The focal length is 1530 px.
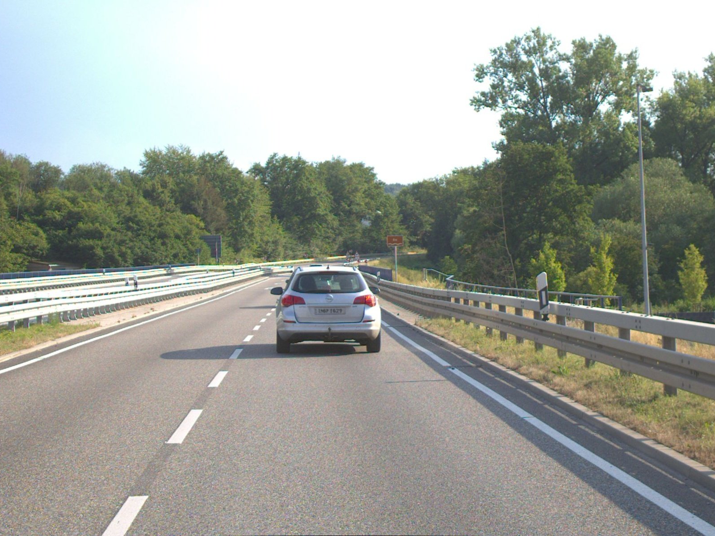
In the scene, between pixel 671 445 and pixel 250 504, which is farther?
pixel 671 445

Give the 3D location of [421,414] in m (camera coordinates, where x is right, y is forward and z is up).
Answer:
(0.70, 16.82, -1.60)

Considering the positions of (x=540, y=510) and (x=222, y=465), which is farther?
(x=222, y=465)

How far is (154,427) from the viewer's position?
50.5 feet

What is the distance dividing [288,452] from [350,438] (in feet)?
4.16

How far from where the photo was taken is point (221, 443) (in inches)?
548

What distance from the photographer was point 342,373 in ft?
78.6

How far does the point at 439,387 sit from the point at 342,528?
12.0m

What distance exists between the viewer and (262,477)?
11.6 m

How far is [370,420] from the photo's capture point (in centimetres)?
1614

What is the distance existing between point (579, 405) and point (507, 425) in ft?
3.88

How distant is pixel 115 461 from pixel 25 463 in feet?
2.34

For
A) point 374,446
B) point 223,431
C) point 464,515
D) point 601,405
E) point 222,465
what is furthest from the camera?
point 601,405

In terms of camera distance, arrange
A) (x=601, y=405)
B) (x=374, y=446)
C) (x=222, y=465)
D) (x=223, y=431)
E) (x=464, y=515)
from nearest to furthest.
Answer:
(x=464, y=515)
(x=222, y=465)
(x=374, y=446)
(x=223, y=431)
(x=601, y=405)

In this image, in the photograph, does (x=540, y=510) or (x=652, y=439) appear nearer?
(x=540, y=510)

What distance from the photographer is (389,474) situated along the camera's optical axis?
11.7 meters

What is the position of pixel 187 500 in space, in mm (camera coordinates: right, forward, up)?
(-1144, 10319, -1555)

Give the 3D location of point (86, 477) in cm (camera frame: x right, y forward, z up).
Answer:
(-202, 1140, -155)

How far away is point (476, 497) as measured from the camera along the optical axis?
10471 millimetres

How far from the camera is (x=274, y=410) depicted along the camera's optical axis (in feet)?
57.0

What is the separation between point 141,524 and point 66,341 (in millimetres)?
24954

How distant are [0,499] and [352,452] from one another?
382cm

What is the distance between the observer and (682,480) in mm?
11091
